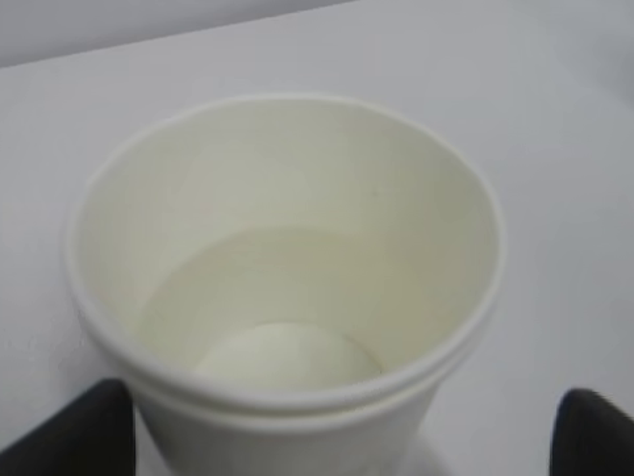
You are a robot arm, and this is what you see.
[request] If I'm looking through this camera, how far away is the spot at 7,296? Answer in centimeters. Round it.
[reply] 20 centimetres
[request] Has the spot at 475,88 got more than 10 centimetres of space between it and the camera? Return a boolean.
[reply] True
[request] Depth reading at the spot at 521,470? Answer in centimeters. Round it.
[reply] 17 centimetres
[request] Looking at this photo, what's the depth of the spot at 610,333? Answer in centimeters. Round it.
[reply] 20 centimetres
